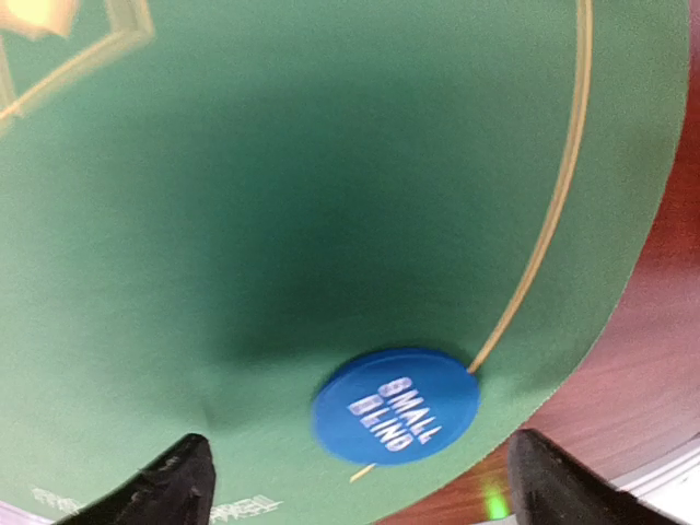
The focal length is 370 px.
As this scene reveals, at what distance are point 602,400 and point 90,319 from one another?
19.0cm

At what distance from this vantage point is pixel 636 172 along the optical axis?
0.08 meters

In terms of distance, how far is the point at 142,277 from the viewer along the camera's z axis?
84 millimetres

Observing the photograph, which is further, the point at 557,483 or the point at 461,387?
the point at 461,387

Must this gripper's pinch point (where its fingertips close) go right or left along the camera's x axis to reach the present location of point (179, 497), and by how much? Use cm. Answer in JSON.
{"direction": "left", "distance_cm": 4.5}

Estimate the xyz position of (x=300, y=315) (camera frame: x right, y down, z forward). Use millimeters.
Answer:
(-14, 14, 92)

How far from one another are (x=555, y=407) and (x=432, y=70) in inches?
4.97

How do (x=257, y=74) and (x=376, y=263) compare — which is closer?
(x=257, y=74)

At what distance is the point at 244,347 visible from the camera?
0.314 feet

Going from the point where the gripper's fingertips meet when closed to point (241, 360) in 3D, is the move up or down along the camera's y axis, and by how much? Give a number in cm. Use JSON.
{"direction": "up", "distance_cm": 2.7}

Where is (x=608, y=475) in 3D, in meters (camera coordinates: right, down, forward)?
(0.156, 0.133, 0.165)

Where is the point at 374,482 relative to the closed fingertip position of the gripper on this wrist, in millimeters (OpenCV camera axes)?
(6, 34, 38)

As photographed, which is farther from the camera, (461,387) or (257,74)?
(461,387)

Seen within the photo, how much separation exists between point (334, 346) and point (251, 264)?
31 millimetres

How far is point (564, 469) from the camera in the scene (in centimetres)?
6.5

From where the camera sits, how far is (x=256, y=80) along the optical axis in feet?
0.22

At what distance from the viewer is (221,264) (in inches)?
3.33

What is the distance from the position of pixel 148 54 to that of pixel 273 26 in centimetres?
2.8

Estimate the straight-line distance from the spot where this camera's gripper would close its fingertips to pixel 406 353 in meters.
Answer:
0.03

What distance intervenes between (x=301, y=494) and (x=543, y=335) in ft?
0.37

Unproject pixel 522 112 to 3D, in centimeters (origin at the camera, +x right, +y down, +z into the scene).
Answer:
(3.8, -3.3, 7.4)

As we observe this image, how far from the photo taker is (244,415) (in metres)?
0.11

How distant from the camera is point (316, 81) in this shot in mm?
69

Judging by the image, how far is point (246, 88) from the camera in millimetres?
68
